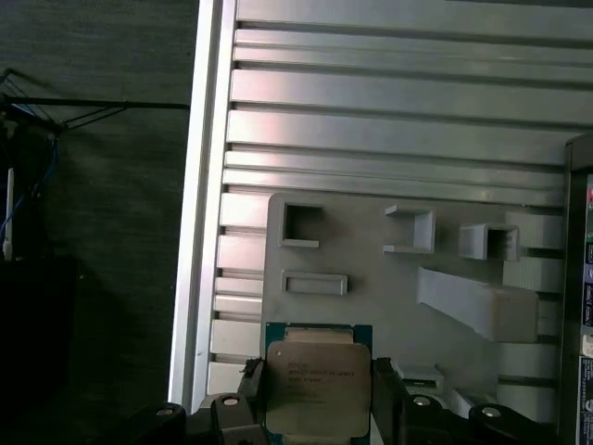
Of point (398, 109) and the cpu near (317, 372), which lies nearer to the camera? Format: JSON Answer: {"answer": "cpu near (317, 372)"}
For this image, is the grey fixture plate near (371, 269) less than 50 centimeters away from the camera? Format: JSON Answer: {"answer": true}
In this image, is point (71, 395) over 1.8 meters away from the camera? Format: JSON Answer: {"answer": false}
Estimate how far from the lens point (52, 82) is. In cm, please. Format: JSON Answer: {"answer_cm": 123.5}
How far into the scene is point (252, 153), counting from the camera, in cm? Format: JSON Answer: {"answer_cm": 35.0}
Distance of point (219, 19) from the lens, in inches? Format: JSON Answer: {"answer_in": 14.1}
